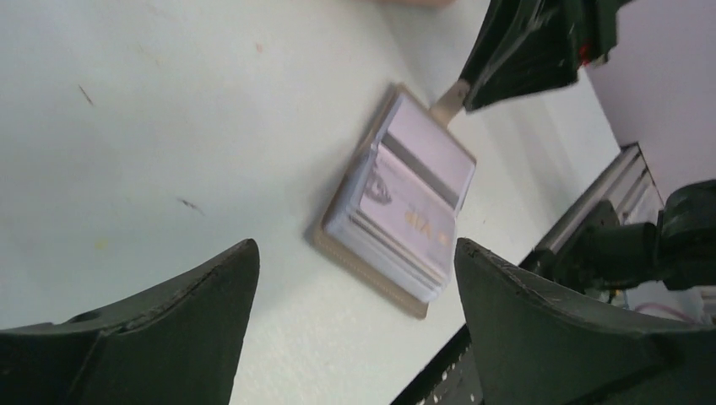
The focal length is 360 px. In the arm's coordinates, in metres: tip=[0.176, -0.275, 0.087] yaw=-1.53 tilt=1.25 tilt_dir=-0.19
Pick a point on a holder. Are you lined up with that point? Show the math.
Holder: at (406, 210)
Going straight down, the gripper lands at: (278, 267)
Error right in the picture ≈ 0.082 m
Error up in the picture ≈ 0.042 m
Picture right, in the arm's axes = (cos(yaw), sin(yaw)) = (cos(-1.53), sin(-1.53)) = (0.041, -0.999)
Picture up, in the arm's axes = (-sin(yaw), cos(yaw)) = (0.999, 0.041)
Move = error right × picture right + error up × picture up = 0.082 × (0.041, -0.999) + 0.042 × (0.999, 0.041) = (0.045, -0.080) m
New position = tip + move = (0.176, -0.275) + (0.045, -0.080) = (0.221, -0.355) m
Distance to move = √(0.045² + (-0.080)²) = 0.092 m
Lined up (within 0.02 m)? 0.092 ≥ 0.02, so no
